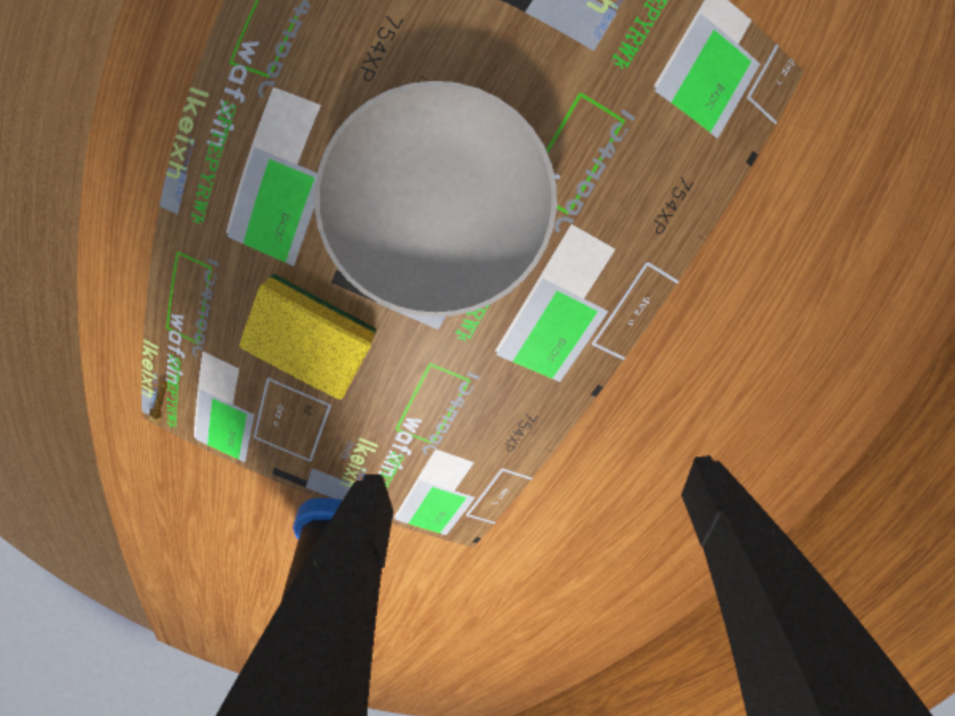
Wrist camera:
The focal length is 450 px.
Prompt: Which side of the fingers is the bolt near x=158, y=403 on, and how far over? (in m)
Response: 0.313 meters left

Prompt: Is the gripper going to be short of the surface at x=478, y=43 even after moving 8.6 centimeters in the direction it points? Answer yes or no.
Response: Yes

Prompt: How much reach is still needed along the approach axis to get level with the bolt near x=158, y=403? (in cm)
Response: Approximately 18.6 centimeters

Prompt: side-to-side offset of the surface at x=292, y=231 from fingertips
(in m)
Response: 0.143 meters left

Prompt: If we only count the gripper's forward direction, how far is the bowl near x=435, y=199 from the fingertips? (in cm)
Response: Approximately 20.5 centimeters

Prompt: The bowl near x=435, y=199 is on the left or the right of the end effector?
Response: Left

